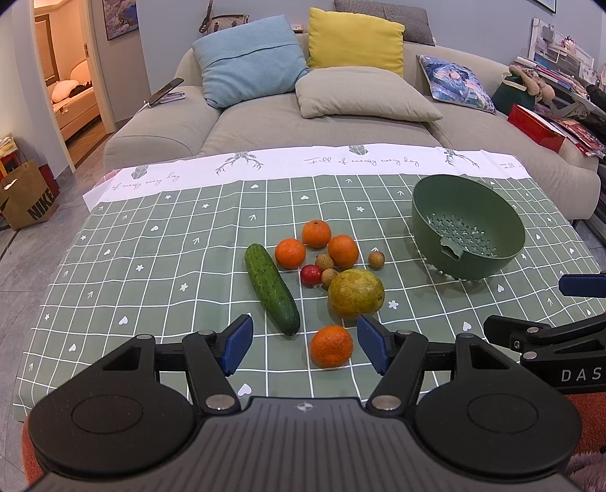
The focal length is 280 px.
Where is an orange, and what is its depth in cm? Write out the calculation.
Pixel: (341, 246)
Opposite edges: (332, 258), (355, 243)
Size in pixels = sqrt((355 - 332)**2 + (258 - 243)**2) = 27 px
True size ~ 3.8 cm
Distance from the camera = focal length * true size / size in pixels = 280 * 3.8 / 27 = 39.4 cm
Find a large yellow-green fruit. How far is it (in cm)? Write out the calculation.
Pixel: (356, 291)
Opposite edges: (328, 293), (384, 293)
Size in pixels = 384 - 328 = 56 px
True size ~ 6.4 cm
Distance from the camera = focal length * true size / size in pixels = 280 * 6.4 / 56 = 32.0 cm
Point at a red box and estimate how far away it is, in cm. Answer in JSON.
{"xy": [531, 125], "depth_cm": 81.3}
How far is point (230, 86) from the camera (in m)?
0.934
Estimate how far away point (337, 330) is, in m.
0.294
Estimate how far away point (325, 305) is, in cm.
36.1
